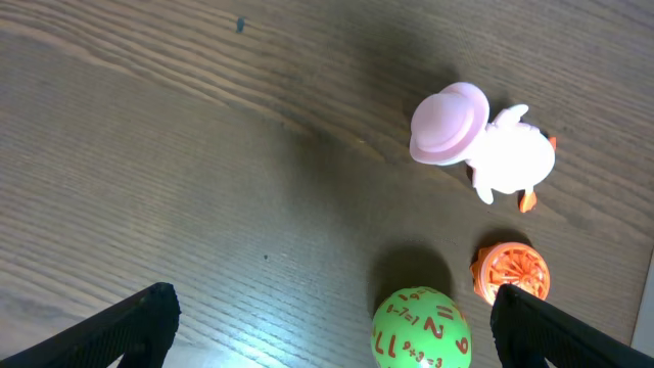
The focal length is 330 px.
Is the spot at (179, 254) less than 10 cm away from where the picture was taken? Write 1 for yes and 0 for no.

0

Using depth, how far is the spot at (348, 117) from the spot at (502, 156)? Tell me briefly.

Estimated: 12.2 cm.

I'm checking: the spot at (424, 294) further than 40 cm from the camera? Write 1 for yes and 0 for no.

0

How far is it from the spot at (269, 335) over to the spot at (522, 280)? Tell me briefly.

Looks like 19.3 cm.

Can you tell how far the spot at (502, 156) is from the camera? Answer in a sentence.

I'd estimate 24.4 cm.

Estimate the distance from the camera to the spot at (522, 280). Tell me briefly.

Somewhere near 23.9 cm.

